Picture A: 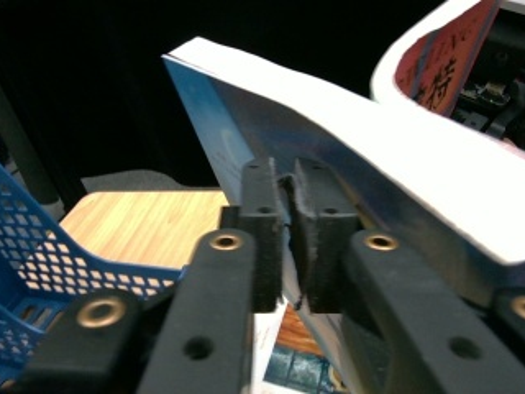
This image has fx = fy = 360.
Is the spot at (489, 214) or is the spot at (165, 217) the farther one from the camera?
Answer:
The spot at (165, 217)
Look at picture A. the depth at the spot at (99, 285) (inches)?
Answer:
15.0 inches
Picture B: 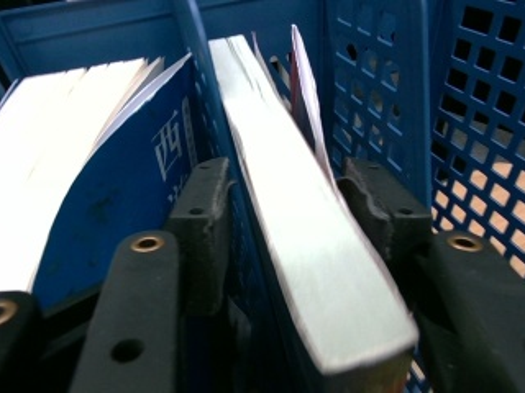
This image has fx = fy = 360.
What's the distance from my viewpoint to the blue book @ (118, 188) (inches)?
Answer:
4.6 inches
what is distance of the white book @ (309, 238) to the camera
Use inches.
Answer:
2.7 inches
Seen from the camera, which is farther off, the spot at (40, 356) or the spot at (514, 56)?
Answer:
The spot at (514, 56)
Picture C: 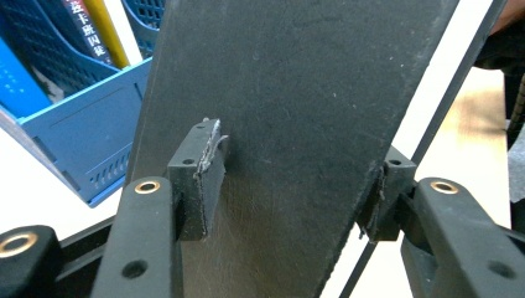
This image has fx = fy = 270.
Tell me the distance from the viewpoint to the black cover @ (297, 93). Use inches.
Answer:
3.7 inches
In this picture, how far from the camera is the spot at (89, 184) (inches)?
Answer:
9.1 inches
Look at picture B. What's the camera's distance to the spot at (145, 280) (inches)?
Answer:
2.5 inches
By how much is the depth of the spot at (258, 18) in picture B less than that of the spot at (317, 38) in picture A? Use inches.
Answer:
34.8 inches
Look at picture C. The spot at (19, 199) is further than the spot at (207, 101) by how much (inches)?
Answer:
5.0 inches
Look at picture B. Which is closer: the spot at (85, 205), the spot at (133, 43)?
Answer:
The spot at (85, 205)
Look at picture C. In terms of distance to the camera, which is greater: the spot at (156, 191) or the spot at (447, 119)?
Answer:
The spot at (447, 119)
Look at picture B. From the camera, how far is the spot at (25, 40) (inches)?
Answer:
6.6 inches
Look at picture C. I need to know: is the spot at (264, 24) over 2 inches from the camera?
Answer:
Yes
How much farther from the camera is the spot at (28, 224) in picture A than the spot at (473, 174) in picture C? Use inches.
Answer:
3.7 inches
